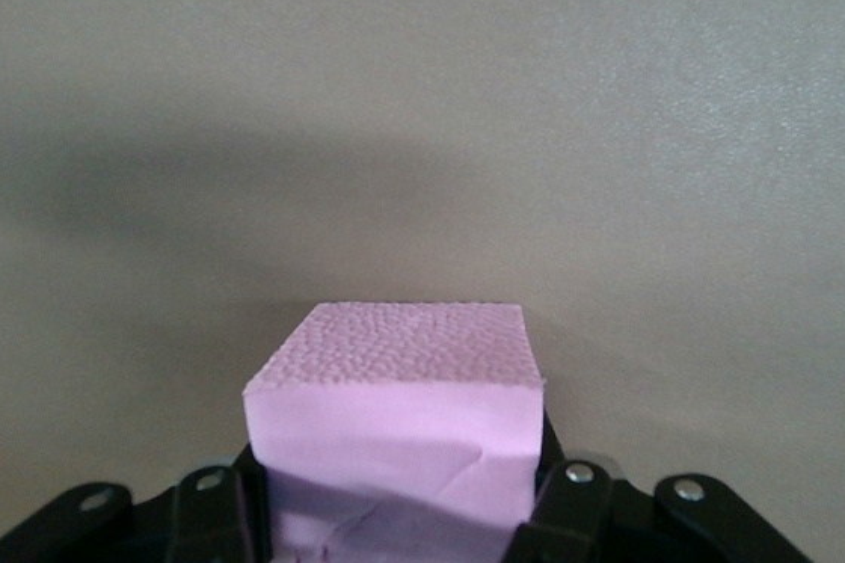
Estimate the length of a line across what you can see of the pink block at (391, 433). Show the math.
Actual size ≈ 5.8 cm
Edge pixels: (249, 433), (540, 433)
Size in pixels = 540 − 249 = 291 px
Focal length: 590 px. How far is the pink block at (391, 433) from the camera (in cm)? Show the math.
Depth = focal length × actual size / size in pixels = 590 × 5.8 / 291 = 11.8 cm
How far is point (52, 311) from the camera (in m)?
0.178
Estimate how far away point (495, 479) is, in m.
0.113
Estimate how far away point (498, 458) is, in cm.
11.2
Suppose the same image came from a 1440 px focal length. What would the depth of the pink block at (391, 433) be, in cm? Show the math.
Depth = focal length × actual size / size in pixels = 1440 × 5.8 / 291 = 28.7 cm
